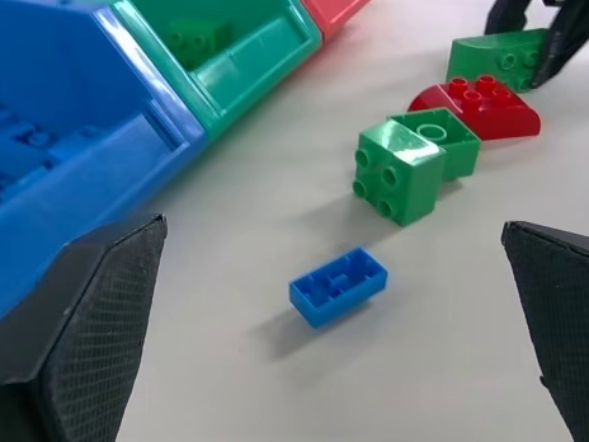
Given the spot at pixel (295, 38) and the spot at pixel (118, 47), return the one farther from the camera.
Answer: spot at pixel (295, 38)
Please compute the straight-line distance between the blue block located at (338, 286) and the spot at pixel (268, 137). [centimetres]
Answer: 11.5
Distance from the spot at pixel (269, 300) to the spot at pixel (211, 40) in centimetres?
Answer: 17.7
The spot at pixel (268, 137) vs the blue block located at (338, 286): is the first one nearer the camera?
Answer: no
I'd like to know how much farther the spot at pixel (211, 40) is than the spot at pixel (119, 385) from where the camera is. [centimetres]
Answer: 21.2
the depth at the spot at pixel (192, 75) in centimetres?
Answer: 20.7
